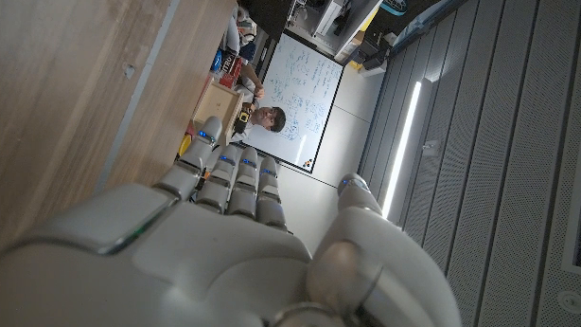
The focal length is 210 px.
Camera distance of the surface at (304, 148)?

216.0 centimetres

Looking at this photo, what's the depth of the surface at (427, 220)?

156.3 centimetres

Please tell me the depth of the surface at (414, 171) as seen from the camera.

180.5 centimetres

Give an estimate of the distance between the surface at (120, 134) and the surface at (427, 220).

183.0 centimetres

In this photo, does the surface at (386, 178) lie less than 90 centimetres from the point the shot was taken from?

no

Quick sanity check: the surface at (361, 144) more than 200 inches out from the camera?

no

